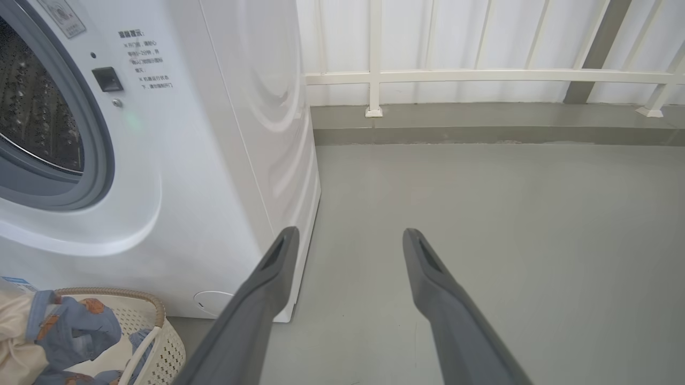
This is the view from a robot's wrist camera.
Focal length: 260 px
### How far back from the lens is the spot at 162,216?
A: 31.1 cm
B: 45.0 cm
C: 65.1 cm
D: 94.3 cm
A

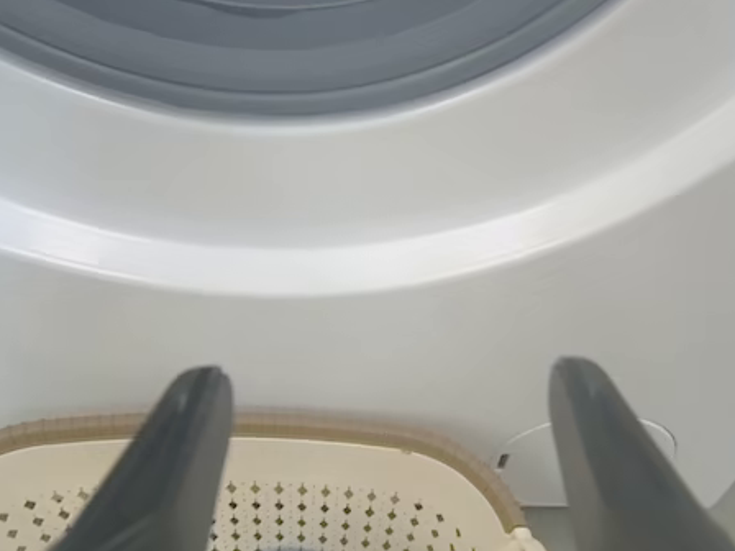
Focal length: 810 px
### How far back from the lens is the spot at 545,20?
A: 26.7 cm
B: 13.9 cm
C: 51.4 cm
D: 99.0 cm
A

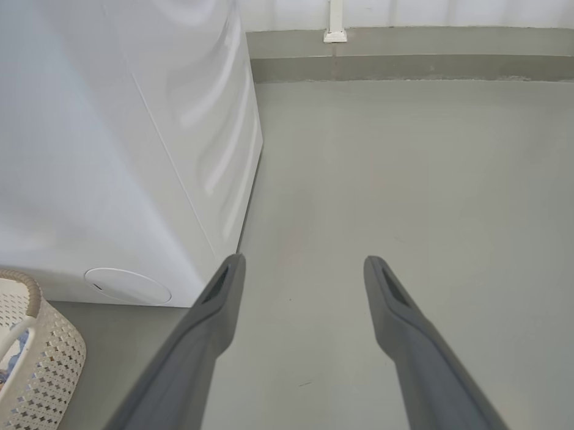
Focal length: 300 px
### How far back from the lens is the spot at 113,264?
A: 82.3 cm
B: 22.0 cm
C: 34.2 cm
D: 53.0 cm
C

